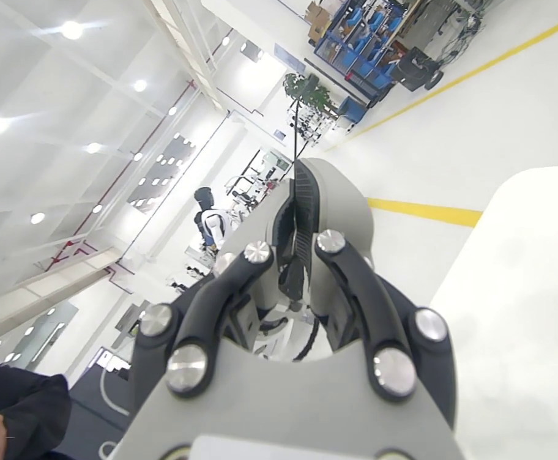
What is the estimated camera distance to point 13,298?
232.43 inches

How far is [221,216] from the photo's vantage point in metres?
2.917

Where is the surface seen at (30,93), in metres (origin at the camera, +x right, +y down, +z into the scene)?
(-3.543, -1.969, 3.783)

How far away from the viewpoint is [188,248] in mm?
7694

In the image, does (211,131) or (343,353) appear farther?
(211,131)

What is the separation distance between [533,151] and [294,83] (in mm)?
4727

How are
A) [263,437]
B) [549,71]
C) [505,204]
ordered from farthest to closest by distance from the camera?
1. [549,71]
2. [505,204]
3. [263,437]

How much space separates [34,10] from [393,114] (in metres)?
4.888

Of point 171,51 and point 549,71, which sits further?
point 171,51

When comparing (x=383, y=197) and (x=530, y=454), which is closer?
(x=530, y=454)

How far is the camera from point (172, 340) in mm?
76

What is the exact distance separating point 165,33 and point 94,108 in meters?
2.127

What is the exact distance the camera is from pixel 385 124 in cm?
359.2

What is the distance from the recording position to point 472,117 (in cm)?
184.2

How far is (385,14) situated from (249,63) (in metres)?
4.268

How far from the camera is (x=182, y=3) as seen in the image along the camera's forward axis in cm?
459.3

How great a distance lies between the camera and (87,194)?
651.2 cm

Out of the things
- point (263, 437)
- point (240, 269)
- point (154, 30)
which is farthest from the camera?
point (154, 30)

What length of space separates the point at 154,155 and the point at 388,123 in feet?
20.092

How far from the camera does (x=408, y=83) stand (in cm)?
318.1

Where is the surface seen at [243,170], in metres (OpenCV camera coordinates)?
(-0.947, -1.664, 7.257)

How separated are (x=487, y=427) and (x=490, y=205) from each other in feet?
1.042

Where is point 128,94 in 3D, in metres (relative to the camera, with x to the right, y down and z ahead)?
(-3.112, -2.827, 5.353)
